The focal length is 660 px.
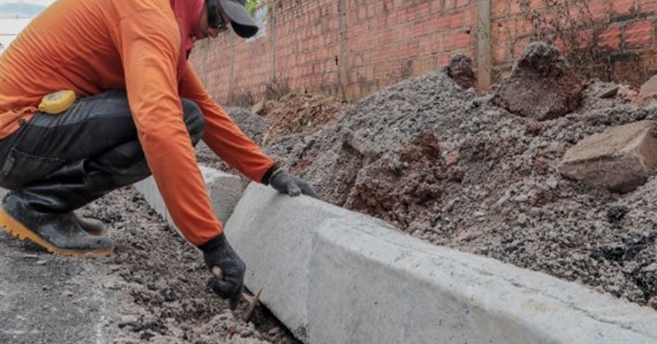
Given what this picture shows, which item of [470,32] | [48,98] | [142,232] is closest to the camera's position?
[48,98]

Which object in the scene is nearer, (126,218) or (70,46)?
(70,46)

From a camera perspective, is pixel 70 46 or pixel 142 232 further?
pixel 142 232

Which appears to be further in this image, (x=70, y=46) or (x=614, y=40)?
(x=614, y=40)

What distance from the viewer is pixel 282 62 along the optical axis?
8.24m

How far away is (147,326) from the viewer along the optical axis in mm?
1905

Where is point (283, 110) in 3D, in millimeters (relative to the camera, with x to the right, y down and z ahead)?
(-429, -577, 6195)

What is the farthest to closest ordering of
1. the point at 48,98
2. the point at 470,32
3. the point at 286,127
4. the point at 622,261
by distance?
the point at 286,127 → the point at 470,32 → the point at 48,98 → the point at 622,261

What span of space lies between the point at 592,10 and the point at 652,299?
7.59 feet

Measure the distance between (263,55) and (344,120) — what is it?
4862 millimetres

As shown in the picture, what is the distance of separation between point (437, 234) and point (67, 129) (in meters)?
1.48

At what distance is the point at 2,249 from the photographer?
2.64 m

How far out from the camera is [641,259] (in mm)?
1902

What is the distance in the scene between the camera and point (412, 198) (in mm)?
2827

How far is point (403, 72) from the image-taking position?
5388 mm

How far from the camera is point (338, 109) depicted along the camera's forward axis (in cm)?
576

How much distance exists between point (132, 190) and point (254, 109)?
10.3 ft

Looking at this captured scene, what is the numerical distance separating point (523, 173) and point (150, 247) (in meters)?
1.70

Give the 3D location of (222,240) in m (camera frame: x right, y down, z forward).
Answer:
(-0.34, 0.22, 2.08)

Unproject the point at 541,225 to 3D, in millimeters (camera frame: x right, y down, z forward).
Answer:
(687, 171, 2257)

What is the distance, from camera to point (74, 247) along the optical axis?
263 centimetres

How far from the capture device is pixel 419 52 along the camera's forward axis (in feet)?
16.9

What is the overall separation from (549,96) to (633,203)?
102 cm
